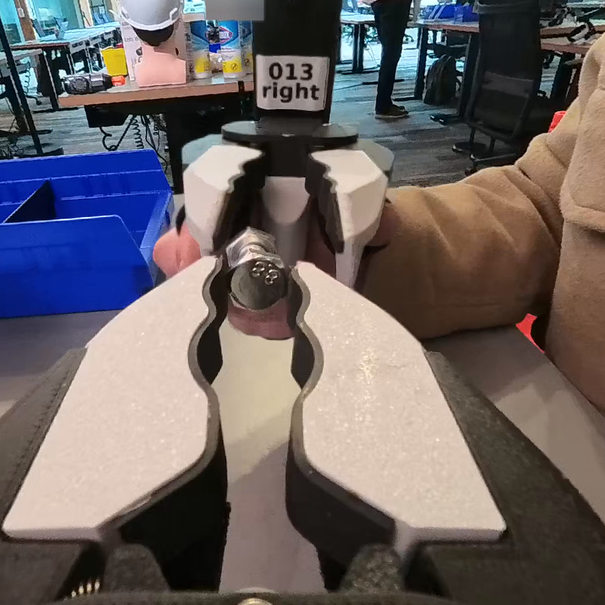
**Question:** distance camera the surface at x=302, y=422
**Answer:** Its depth is about 78 mm.

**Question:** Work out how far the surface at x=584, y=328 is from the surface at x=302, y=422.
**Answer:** Best guess: 316 mm.

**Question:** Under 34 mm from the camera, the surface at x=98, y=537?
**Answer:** no

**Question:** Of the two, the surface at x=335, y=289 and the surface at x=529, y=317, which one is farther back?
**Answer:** Probably the surface at x=529, y=317.

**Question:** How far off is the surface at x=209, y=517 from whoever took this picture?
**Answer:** The depth is 76 mm.

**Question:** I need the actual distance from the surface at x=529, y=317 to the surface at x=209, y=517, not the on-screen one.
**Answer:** Close to 428 mm.

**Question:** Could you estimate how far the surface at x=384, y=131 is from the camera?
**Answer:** The surface at x=384, y=131 sits about 4023 mm away.

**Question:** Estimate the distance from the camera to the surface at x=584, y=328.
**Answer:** The depth is 334 mm.

